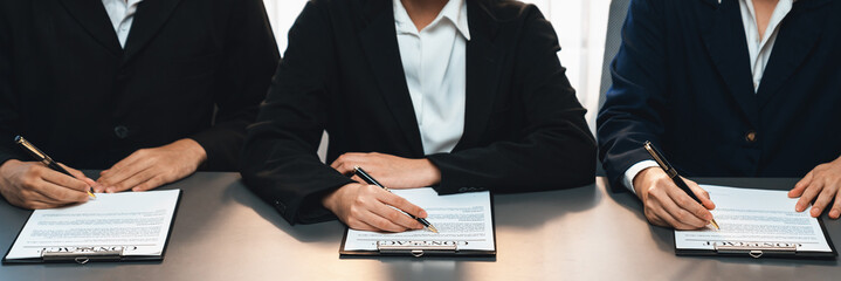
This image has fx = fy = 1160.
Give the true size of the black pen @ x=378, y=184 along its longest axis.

About 0.15 metres.

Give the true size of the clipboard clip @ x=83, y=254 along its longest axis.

About 0.11 metres.

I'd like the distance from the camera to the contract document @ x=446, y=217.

It's about 1.63 metres away.

